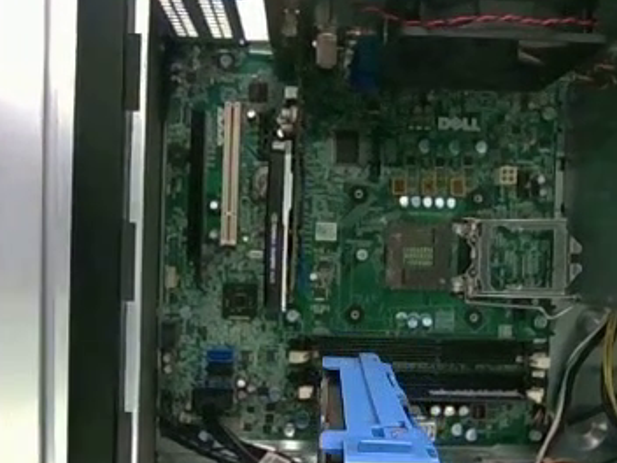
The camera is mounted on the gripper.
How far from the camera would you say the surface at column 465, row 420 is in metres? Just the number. 0.427
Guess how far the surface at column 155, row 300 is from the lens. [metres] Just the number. 0.394
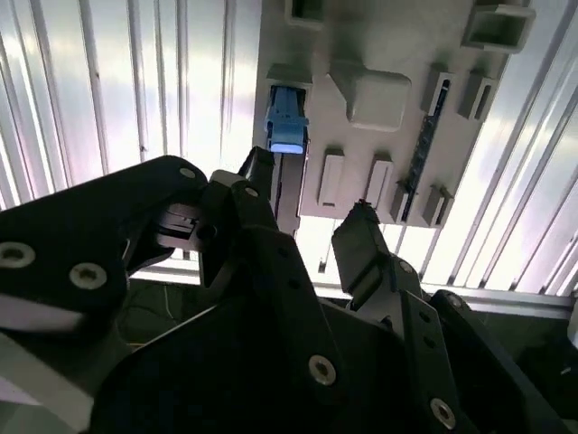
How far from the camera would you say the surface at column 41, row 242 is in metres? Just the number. 0.064
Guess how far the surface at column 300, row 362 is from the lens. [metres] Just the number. 0.062
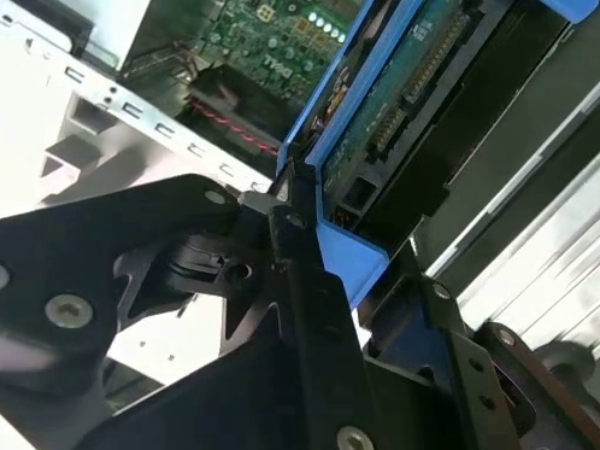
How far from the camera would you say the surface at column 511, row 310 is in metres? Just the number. 0.524
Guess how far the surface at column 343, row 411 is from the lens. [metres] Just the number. 0.066
